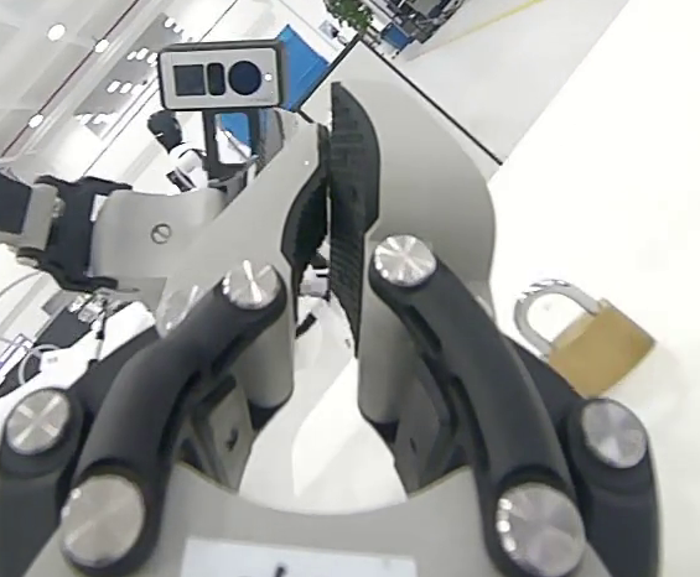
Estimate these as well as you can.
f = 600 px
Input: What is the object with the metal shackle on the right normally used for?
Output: Locking things securely
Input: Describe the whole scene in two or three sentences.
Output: A two-fingered gripper with dark linkages and silver pivot pins fills the foreground, and a padlock lies on the white surface to its right. Behind it are more robotic equipment, including a device with a camera-like front, and something blue. Farther back is a brightly lit indoor space with ceiling lights, a green plant and a yellow line on the floor.
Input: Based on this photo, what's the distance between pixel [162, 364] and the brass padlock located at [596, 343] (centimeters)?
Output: 27.6 centimeters.
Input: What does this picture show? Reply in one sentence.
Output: A grey and black robot gripper is held above a white surface with a brass padlock on it, in a bright indoor space.
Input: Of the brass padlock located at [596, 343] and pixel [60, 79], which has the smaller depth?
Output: The brass padlock located at [596, 343].
